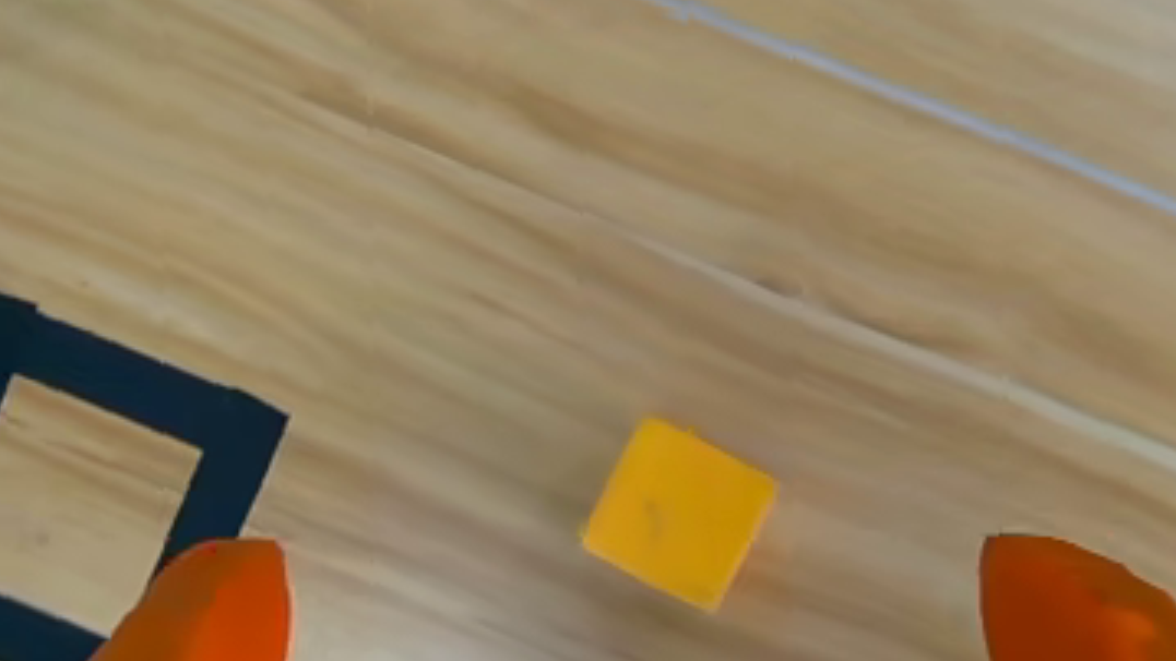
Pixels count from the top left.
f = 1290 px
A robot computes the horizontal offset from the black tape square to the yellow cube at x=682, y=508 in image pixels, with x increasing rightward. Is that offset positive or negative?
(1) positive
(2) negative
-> (1)
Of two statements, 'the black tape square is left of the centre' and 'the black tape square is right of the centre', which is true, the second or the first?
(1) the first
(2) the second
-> (1)
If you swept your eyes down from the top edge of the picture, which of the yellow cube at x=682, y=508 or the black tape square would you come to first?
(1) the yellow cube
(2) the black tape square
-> (2)
